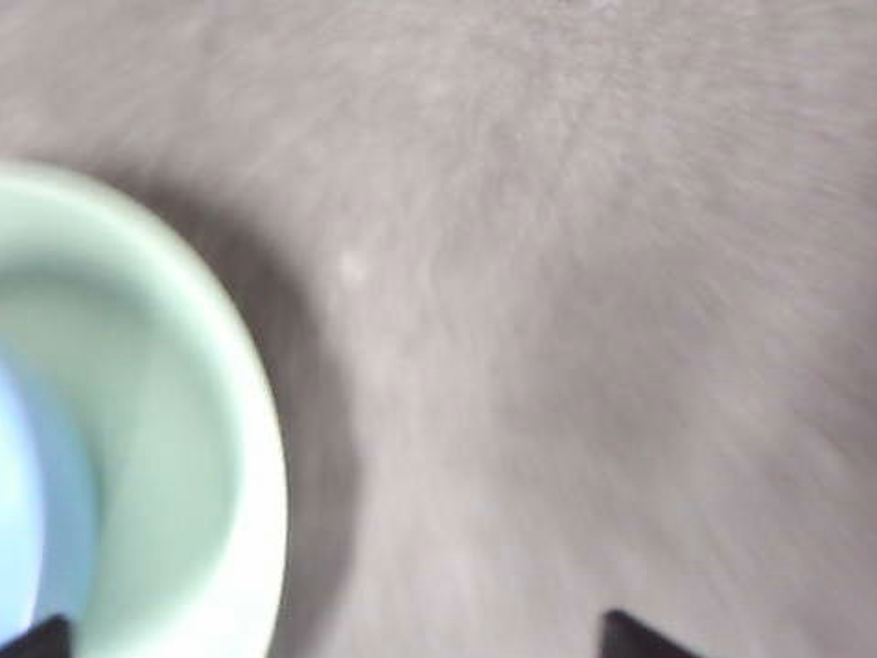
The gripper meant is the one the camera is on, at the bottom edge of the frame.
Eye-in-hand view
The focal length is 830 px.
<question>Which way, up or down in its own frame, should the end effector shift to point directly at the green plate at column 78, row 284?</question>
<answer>up</answer>
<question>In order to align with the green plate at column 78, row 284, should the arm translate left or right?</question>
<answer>left</answer>
